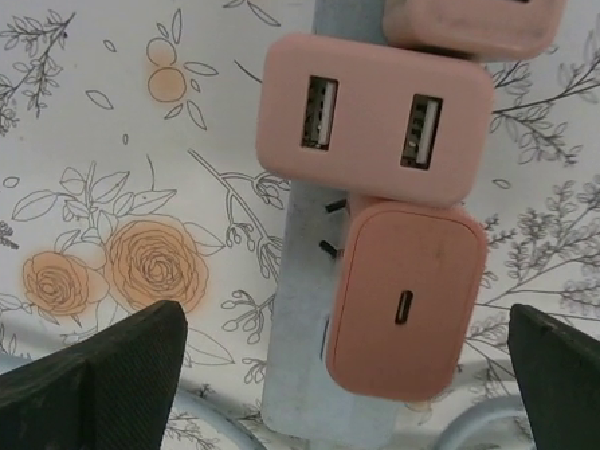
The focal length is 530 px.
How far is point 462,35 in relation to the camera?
0.284 ft

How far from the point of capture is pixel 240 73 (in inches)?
6.76

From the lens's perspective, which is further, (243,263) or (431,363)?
(243,263)

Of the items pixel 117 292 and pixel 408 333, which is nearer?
pixel 408 333

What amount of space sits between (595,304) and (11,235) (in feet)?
0.69

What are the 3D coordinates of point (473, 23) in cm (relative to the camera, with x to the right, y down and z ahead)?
(2.9, -3.3, 8.6)

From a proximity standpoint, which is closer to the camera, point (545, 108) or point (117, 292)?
point (545, 108)

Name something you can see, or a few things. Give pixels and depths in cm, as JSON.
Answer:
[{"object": "two-port plug", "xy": [372, 121], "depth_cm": 9.1}, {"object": "grey power strip", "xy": [301, 375], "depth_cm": 16.5}]

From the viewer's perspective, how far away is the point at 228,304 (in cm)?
19.5

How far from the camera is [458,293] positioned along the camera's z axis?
0.10 metres

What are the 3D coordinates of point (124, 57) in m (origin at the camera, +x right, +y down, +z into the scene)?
(-0.057, -0.054, 0.177)

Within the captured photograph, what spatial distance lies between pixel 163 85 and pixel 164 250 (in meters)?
0.06

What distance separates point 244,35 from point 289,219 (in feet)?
0.20

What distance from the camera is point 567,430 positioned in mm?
104

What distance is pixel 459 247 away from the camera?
0.322ft

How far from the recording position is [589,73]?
15.2 cm

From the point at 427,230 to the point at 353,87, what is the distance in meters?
0.03

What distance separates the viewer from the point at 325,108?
93 mm
